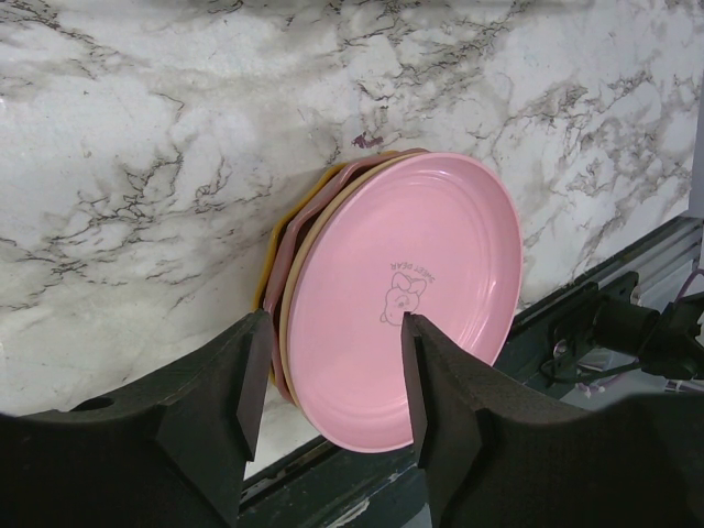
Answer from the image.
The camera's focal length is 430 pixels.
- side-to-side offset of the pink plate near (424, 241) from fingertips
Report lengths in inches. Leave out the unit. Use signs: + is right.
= 2.1
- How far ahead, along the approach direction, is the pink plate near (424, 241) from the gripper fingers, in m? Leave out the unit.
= 0.119
